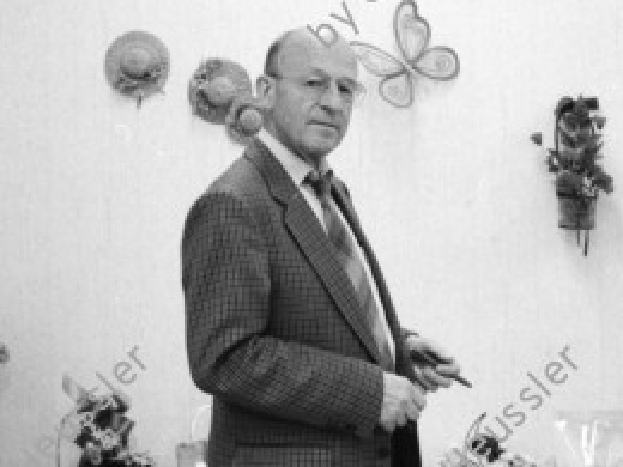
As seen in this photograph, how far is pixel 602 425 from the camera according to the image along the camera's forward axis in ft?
11.9

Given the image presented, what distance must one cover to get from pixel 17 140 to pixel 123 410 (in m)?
1.10

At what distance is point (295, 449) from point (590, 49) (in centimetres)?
279

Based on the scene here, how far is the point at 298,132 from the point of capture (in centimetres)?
253

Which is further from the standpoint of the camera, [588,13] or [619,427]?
[588,13]

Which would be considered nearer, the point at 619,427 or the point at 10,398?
the point at 619,427

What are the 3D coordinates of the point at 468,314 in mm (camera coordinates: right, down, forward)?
(581, 302, 4717)

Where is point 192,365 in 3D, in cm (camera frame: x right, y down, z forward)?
(-22, 24, 240)

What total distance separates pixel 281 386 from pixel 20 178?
8.64ft

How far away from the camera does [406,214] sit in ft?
15.5

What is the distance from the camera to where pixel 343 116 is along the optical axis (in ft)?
8.47

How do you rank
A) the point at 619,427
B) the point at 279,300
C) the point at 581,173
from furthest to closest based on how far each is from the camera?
the point at 581,173, the point at 619,427, the point at 279,300

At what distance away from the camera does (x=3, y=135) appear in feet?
15.5

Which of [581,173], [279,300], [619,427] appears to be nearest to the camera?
[279,300]

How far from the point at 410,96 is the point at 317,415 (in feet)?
8.23

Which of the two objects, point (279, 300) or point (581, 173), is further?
point (581, 173)

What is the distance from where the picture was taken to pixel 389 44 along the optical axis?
467cm

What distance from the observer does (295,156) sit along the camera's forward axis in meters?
2.56

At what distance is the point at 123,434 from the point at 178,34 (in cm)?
145

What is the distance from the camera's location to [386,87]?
4675mm

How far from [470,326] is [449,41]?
1.06m

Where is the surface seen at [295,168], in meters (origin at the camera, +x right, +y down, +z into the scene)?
(-0.03, -0.13, 2.55)

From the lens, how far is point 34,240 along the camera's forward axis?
4703 millimetres
